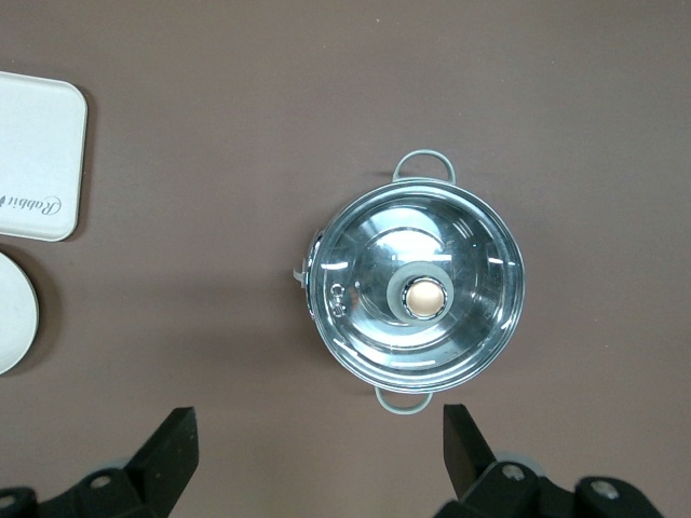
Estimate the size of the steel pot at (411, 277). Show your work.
True size ≈ 24.9 cm
Edges: (335, 355), (498, 216)
Size in pixels = √((498 - 335)² + (355 - 216)²) = 214 px
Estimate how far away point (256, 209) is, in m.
0.59
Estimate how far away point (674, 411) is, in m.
0.62
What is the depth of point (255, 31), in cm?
56.8
